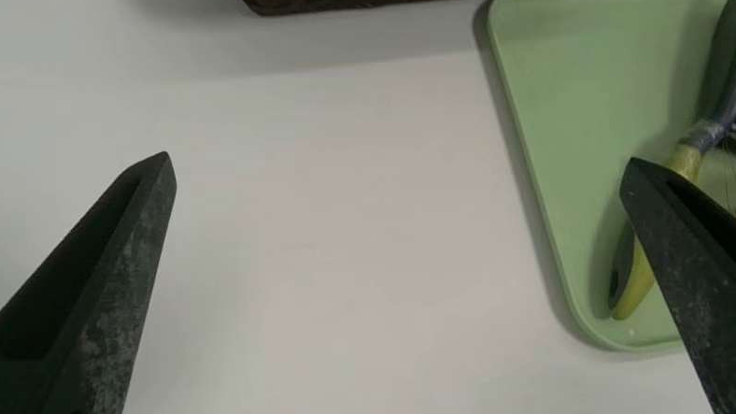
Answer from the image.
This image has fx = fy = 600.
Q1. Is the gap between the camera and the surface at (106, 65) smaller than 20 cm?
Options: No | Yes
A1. No

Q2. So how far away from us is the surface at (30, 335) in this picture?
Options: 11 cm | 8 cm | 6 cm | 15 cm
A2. 8 cm

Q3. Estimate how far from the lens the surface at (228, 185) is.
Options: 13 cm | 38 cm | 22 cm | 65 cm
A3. 38 cm

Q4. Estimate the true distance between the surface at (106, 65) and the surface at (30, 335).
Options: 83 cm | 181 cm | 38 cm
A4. 38 cm

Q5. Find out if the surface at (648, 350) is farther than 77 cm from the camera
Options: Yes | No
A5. No

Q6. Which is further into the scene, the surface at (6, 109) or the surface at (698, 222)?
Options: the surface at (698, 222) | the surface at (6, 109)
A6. the surface at (6, 109)

